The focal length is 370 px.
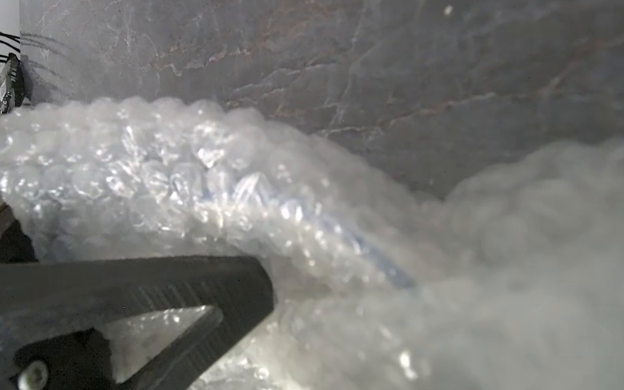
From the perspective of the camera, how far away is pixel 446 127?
11.4cm

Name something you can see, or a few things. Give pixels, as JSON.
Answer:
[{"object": "bowl", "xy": [378, 252]}]

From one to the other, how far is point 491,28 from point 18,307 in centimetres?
13.1

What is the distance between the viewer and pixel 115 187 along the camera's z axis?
3.59 inches

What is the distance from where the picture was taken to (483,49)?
0.11 m

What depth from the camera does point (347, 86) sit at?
13.1 cm

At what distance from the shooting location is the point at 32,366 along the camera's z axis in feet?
0.25

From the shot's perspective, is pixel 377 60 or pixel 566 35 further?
pixel 377 60

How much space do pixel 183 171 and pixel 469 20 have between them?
83 millimetres

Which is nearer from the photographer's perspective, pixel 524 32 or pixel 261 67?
pixel 524 32

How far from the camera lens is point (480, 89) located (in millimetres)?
109

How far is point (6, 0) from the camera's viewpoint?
0.41 m

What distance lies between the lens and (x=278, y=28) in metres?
0.15

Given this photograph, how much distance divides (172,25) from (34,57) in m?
0.29

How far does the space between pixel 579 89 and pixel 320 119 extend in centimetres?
6.9

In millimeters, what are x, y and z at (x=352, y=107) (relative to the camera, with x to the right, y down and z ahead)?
(12, -27, 131)

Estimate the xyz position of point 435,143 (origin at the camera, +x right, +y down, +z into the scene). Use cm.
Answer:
(3.3, -1.3, 11.6)

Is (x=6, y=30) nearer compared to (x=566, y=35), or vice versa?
(x=566, y=35)
